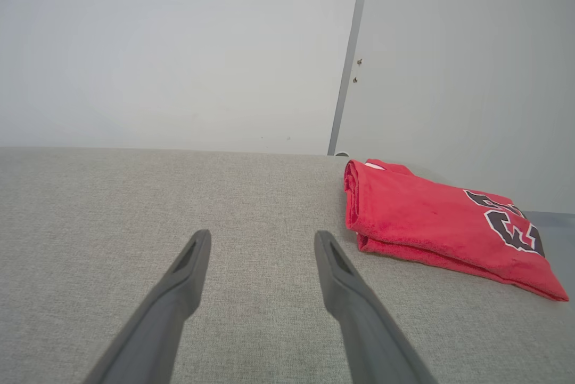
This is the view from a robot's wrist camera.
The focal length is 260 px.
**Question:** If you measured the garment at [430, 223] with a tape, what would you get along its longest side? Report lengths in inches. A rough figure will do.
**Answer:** 8 in

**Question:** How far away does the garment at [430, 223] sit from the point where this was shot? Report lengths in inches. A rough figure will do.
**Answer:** 10 in

